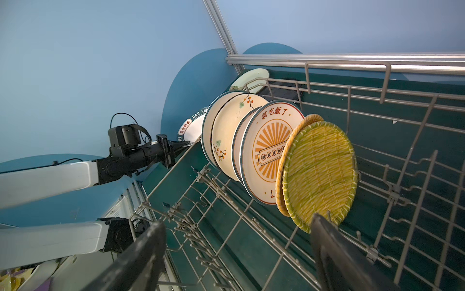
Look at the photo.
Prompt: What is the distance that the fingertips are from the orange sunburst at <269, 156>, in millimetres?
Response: 251 mm

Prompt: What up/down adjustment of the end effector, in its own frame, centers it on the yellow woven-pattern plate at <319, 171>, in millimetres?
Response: 103 mm down

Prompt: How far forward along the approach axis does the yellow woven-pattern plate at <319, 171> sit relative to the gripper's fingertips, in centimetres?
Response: 17.0 cm

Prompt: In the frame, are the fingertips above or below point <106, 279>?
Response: Above

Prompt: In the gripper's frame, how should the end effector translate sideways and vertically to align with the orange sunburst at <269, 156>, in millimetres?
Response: 76 mm right / 102 mm down

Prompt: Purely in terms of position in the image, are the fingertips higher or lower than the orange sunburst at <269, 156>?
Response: Lower

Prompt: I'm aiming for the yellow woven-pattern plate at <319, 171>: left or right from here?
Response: Right

